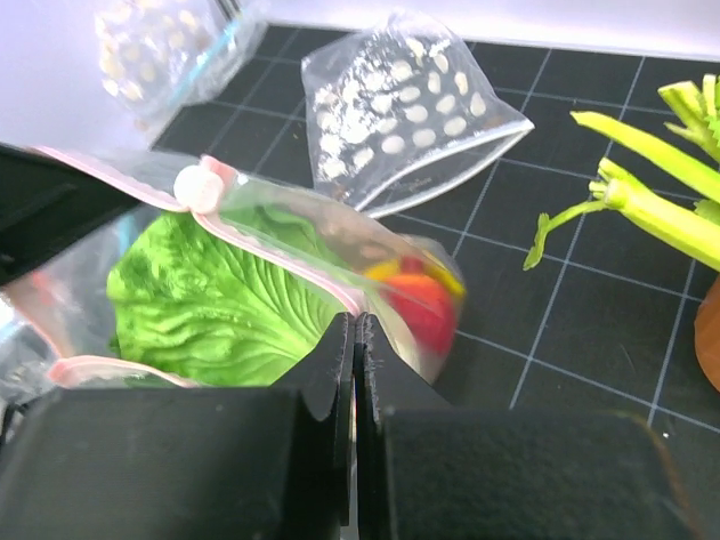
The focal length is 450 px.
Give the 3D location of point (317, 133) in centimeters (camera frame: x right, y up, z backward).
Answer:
(-5.8, 18.7, -61.1)

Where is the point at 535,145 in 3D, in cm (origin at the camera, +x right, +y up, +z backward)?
(20.5, 14.5, -51.7)

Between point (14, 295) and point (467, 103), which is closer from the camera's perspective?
point (14, 295)

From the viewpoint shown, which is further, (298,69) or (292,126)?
(298,69)

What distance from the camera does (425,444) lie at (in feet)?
0.10

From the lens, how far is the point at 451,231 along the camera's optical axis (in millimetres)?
498

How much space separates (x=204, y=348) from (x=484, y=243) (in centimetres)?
35.2

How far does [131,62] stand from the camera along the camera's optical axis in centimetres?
67.5

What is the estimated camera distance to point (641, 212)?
225 millimetres

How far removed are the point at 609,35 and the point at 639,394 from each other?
0.44m

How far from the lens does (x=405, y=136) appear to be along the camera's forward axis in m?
0.57

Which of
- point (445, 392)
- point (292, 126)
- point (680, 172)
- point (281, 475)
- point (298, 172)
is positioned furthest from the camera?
point (292, 126)

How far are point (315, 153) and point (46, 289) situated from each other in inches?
16.75

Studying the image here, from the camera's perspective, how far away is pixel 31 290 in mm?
213

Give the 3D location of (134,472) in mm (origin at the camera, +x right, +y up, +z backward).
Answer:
(-16, -14, -31)

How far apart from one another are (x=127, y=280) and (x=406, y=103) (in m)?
0.48

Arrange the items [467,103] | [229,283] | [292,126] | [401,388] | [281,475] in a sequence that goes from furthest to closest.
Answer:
[292,126] > [467,103] > [229,283] > [401,388] > [281,475]

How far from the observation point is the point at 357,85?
2.030 ft

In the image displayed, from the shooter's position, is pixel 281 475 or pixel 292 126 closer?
pixel 281 475

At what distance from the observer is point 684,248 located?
0.23m

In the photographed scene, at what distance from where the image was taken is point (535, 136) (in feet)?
1.72

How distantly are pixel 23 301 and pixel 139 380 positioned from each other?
0.241 feet

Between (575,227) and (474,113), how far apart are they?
19.1 cm
